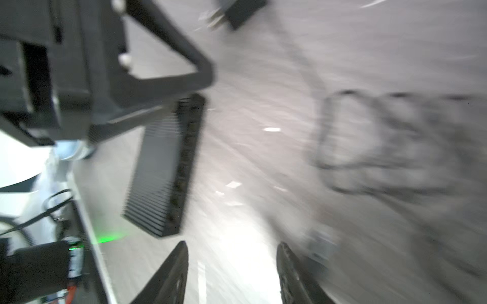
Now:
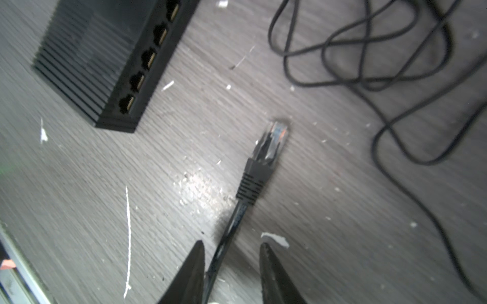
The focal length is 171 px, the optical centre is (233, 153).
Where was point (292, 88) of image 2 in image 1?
[332, 192]
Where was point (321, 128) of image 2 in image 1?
[364, 229]
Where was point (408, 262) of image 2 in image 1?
out of view
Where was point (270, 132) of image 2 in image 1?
[317, 230]
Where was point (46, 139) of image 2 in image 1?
hidden
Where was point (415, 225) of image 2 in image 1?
out of view
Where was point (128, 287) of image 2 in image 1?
out of view
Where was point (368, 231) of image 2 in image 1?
out of view
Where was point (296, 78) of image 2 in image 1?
[334, 185]
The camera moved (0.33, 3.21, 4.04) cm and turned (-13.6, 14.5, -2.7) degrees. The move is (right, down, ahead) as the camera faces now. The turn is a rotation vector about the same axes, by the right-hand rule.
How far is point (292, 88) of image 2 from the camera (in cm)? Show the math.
Match in image 1: (332, 192)
Lens distortion: small
Corrected for the turn = (332, 192) rotated by (13.6, -14.5, 2.7) degrees = (278, 152)
Disparity in y = 152 - 88 = 64 px
Pixels from centre = 152 - 153 = -1 px
Depth = (focal length × move down - pixels from centre × move ahead) / disparity = (171 × 3.21 - (-1) × 4.04) / 64 = (548.91 - (-4.04)) / 64 = 552.95 / 64 = 8.6 cm
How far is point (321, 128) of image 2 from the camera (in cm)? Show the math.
Match in image 1: (364, 229)
Lens distortion: small
Corrected for the turn = (364, 229) rotated by (13.6, -14.5, 2.7) degrees = (297, 181)
Disparity in y = 181 - 128 = 53 px
Pixels from centre = 181 - 153 = 28 px
Depth = (focal length × move down - pixels from centre × move ahead) / disparity = (171 × 3.21 - 28 × 4.04) / 53 = (548.91 - 113.12) / 53 = 435.79 / 53 = 8.2 cm
